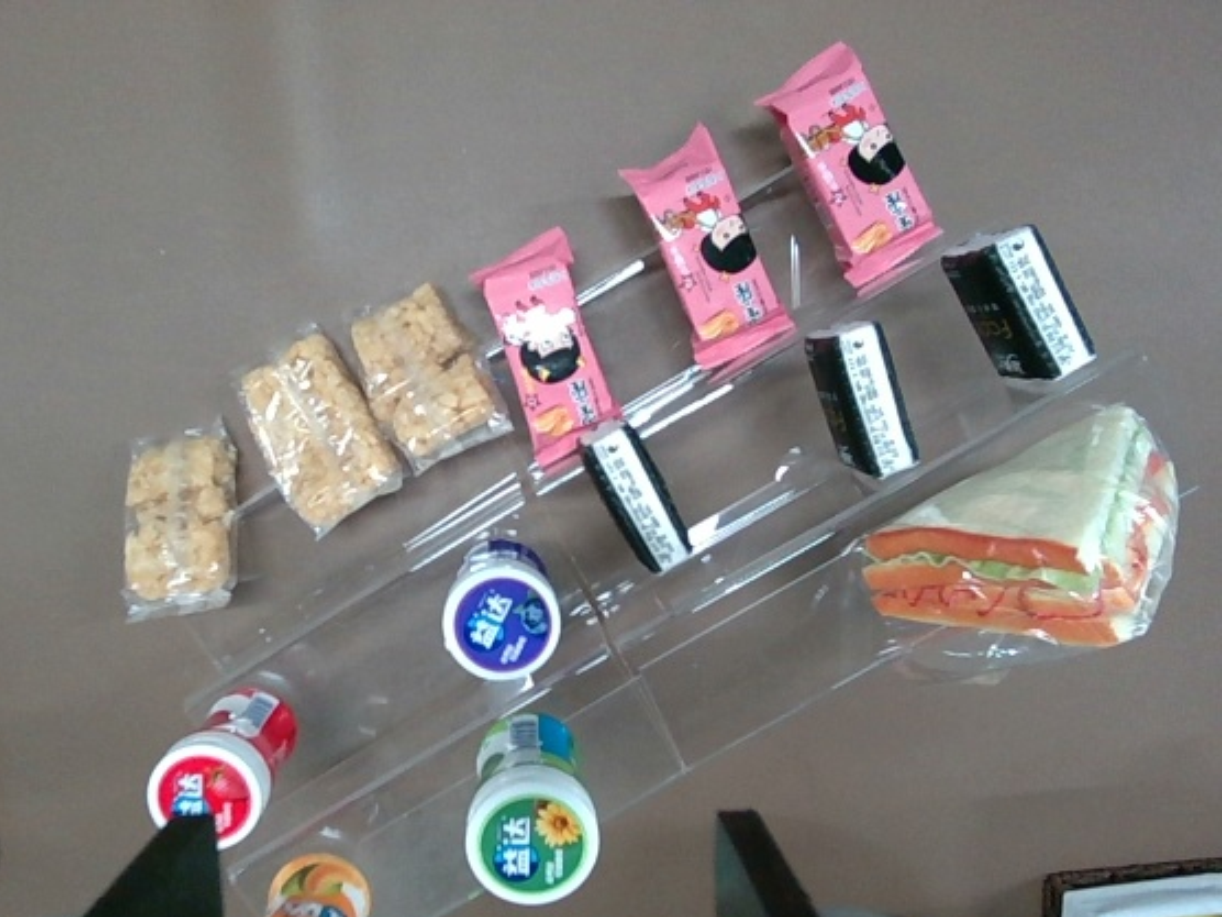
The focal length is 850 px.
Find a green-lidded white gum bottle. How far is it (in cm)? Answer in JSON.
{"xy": [530, 830], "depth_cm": 34.3}
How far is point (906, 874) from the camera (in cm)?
60.0
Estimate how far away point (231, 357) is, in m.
0.54
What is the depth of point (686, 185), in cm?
46.4
